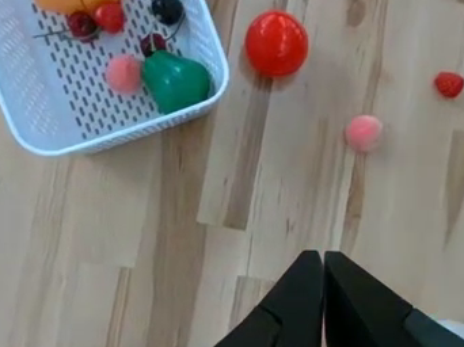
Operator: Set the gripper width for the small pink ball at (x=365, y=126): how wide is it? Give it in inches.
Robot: 1.2
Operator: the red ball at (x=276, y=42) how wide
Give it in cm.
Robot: 5.4
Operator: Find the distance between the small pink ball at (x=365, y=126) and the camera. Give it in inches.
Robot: 15.3
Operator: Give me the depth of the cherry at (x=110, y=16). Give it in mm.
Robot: 357
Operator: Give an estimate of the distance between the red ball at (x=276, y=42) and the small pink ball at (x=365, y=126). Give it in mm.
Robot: 105
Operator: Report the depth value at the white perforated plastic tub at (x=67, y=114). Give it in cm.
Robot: 36.4
